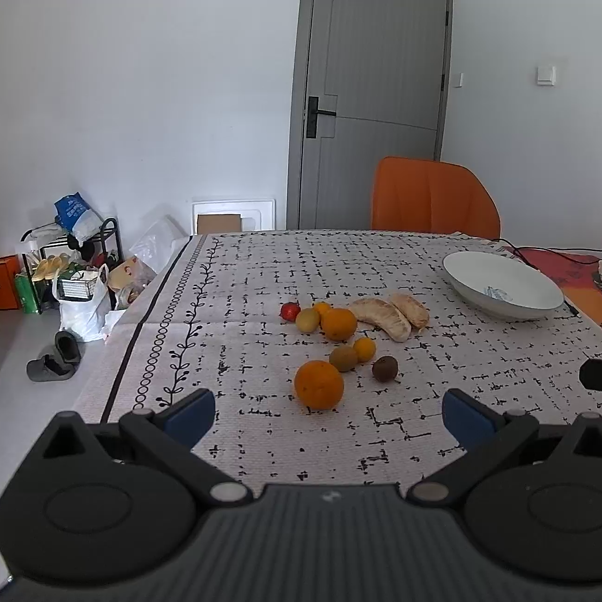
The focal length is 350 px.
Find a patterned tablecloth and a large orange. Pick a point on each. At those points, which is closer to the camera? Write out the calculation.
Patterned tablecloth: at (495, 370), depth ≈ 34.5 cm
Large orange: at (318, 385), depth ≈ 27.5 cm
Depths: 27.5 < 34.5
Closer to the camera: large orange
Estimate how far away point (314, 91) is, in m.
1.556
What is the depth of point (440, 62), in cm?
155.5
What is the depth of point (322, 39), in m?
1.407
